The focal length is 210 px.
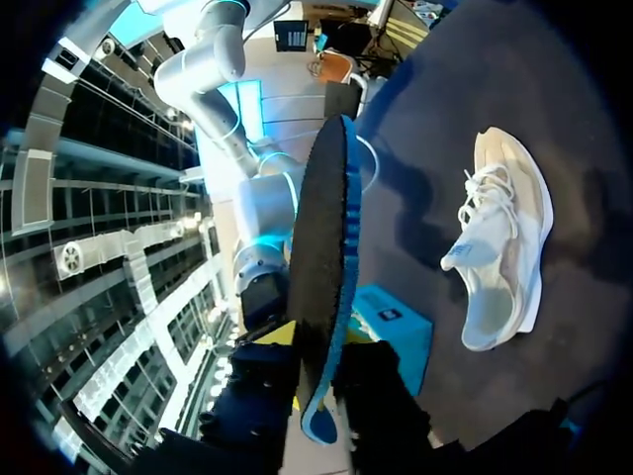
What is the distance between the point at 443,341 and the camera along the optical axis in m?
0.37

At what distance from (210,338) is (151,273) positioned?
290.9 centimetres

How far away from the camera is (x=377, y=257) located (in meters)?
0.73

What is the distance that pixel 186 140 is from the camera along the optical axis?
538.1 centimetres

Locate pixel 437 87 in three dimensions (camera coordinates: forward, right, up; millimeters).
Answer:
(272, 242, 305)

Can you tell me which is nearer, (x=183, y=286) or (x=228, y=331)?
(x=183, y=286)

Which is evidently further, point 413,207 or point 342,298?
point 413,207

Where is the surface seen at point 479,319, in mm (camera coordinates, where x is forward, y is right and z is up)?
(197, 215, -100)

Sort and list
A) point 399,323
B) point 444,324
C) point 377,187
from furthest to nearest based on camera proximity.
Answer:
point 377,187
point 399,323
point 444,324

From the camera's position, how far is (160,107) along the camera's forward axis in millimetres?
3675

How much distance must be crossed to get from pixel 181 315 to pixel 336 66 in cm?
636.4

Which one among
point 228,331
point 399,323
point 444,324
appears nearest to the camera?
point 444,324

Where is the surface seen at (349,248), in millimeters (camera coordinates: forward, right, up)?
(64, 11, -2)

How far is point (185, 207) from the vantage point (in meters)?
5.94

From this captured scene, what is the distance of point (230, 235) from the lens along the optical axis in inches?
92.58

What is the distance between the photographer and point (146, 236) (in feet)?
12.34

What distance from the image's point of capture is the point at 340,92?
48.09 inches

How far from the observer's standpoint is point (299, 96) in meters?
1.69

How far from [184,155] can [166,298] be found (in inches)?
177.55

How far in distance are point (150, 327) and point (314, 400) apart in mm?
5077

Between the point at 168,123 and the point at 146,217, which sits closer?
the point at 146,217

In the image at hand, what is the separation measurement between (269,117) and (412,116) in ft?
6.18

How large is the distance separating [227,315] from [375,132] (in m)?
7.18
